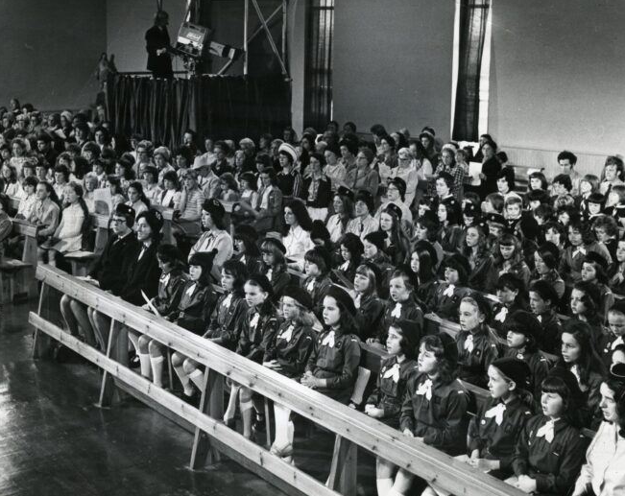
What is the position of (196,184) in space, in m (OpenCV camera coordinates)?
(-1.42, -0.78, 10.10)

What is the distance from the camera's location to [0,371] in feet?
22.3

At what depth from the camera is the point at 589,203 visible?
816 centimetres

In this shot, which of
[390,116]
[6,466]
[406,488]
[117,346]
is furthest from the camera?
[390,116]

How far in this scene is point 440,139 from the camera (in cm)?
1395

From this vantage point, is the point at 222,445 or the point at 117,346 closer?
the point at 222,445

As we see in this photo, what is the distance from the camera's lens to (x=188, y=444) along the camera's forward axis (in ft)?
18.2

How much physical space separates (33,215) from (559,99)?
6959 millimetres

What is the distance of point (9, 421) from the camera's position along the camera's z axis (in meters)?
5.85

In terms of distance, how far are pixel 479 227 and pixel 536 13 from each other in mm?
5219

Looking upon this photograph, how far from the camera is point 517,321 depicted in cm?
499

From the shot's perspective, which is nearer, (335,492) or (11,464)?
(335,492)

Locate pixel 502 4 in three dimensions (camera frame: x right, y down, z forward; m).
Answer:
(2.73, -3.50, 11.90)

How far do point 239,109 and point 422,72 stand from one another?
3.23 meters

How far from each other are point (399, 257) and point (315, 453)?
2622 mm

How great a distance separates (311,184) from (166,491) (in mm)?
6108

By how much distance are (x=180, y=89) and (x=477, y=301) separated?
32.6 ft

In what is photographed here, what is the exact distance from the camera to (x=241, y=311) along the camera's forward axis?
234 inches

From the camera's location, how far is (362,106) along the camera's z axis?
49.1 ft

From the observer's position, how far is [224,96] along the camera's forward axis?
14.2 m

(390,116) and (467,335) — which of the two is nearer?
(467,335)

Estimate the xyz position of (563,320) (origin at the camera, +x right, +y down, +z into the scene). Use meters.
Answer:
(1.79, 0.52, 5.91)

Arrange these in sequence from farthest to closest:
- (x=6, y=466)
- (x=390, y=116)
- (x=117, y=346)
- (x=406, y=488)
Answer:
(x=390, y=116) → (x=117, y=346) → (x=6, y=466) → (x=406, y=488)
